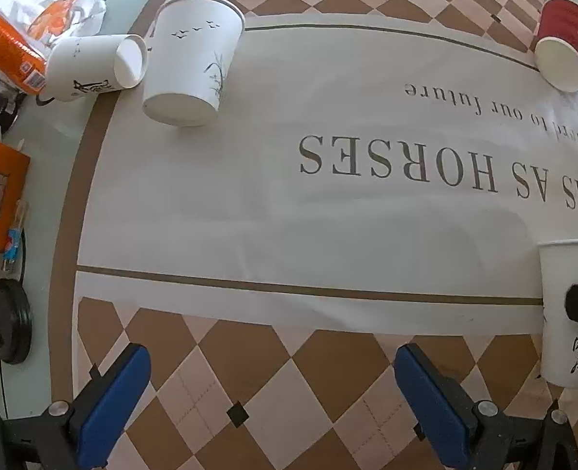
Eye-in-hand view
What distance separates point 124,66 from the camera?
1: 20.5cm 2: 9.4cm
1: 20.5cm
How far away does point 327,184 sit from the point where this was shot?
1: 8.7cm 2: 18.6cm
2: 18.6cm
For point 141,209 and point 401,297, which is farther from the camera?
1: point 401,297 2: point 141,209
2: point 141,209
Point 407,137 closer than point 47,200?
1: Yes 2: No
1: Yes
